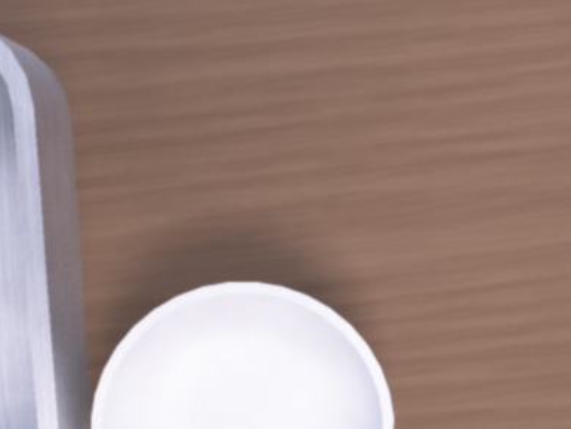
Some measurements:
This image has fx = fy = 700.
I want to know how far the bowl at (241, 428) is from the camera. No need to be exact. 225 millimeters
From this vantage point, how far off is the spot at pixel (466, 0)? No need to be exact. 224 millimeters
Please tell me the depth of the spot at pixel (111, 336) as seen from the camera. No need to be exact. 226 millimeters
